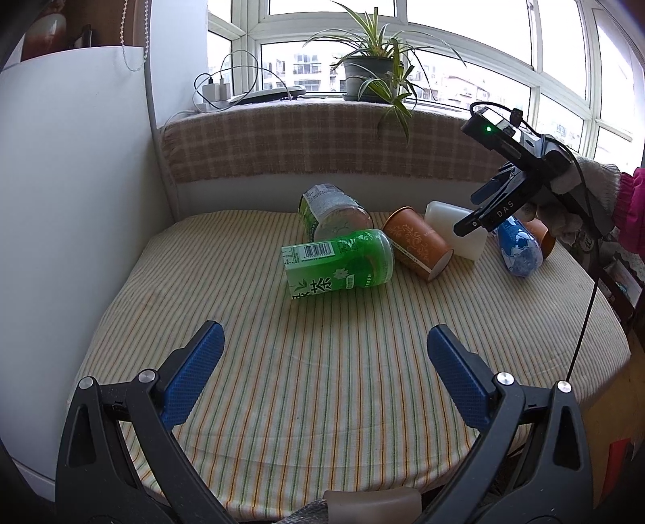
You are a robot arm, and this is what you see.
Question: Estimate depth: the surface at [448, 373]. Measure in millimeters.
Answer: 81

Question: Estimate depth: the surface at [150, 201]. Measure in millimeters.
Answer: 400

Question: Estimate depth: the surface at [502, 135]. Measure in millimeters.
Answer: 169

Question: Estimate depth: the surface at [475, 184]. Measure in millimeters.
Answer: 442

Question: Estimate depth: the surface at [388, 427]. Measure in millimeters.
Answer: 160

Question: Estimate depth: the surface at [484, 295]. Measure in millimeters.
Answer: 272

